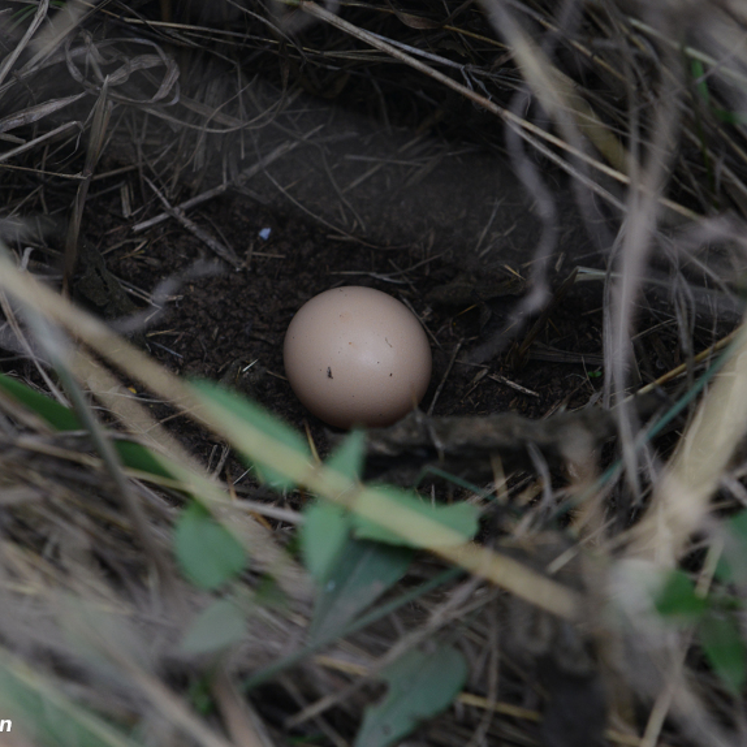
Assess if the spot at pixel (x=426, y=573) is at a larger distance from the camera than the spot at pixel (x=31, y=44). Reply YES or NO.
NO

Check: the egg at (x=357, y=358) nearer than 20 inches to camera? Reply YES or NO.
YES

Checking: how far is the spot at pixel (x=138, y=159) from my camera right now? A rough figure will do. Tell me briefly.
Maybe 13 inches.

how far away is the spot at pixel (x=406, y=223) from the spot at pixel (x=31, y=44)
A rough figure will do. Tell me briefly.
Best guess: 5 inches.

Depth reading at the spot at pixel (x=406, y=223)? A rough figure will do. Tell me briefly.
The depth is 13 inches.

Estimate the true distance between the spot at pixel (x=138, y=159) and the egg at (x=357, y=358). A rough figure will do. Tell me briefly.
It's about 4 inches.

